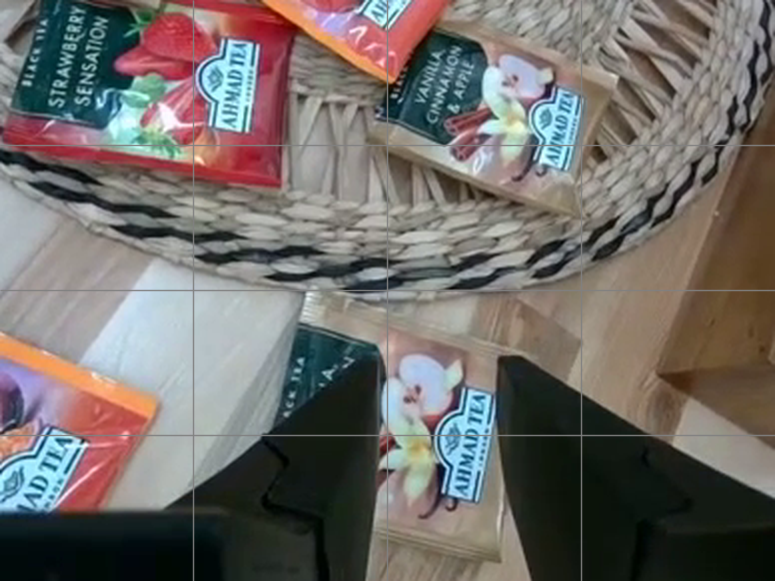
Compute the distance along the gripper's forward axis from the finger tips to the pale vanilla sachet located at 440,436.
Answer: about 7.0cm
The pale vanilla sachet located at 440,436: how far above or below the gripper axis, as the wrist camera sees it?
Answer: down: 5.6cm
